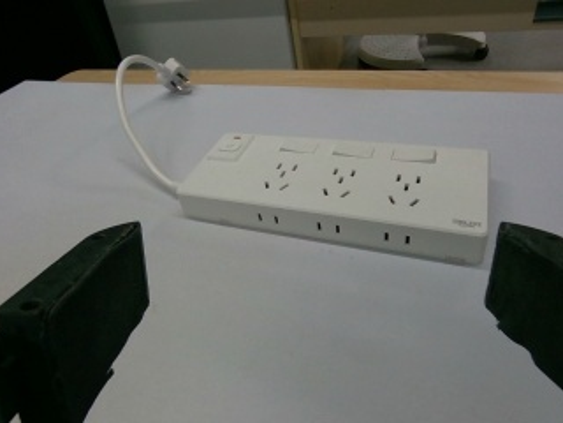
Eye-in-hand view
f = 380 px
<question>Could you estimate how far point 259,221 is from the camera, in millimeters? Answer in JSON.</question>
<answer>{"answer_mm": 271}</answer>
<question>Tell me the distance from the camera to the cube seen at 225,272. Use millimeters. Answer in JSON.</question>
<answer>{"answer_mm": null}</answer>
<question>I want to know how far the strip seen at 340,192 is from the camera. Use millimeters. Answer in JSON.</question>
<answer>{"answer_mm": 256}</answer>
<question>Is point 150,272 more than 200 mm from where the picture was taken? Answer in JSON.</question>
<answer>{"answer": true}</answer>
